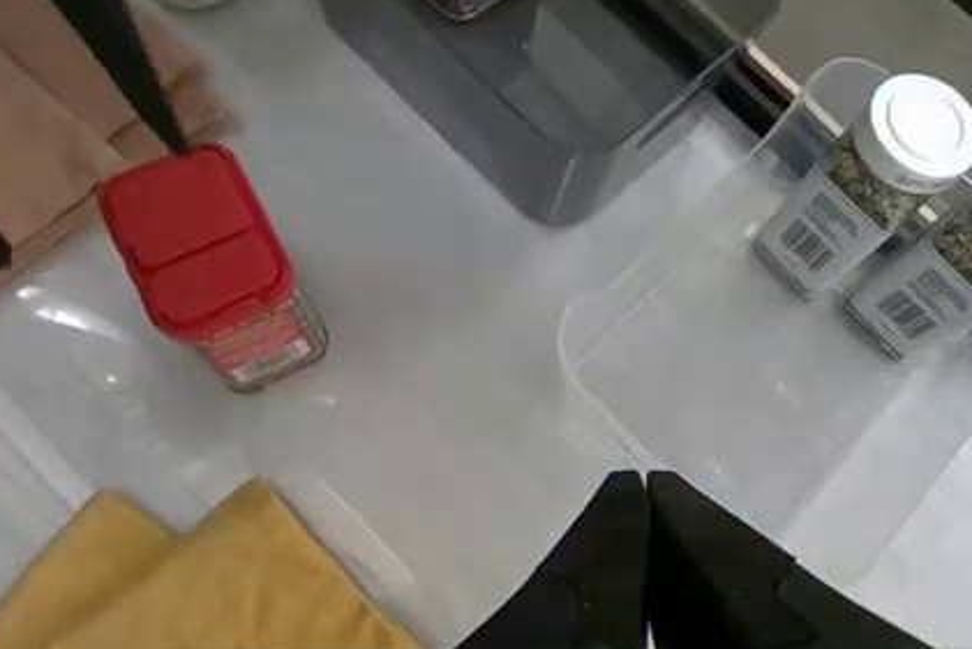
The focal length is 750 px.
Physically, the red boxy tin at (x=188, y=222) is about 9.3 cm in length.
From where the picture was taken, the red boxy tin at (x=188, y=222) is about 25.1 cm away.
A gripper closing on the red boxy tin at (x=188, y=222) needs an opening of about 4.7 cm.
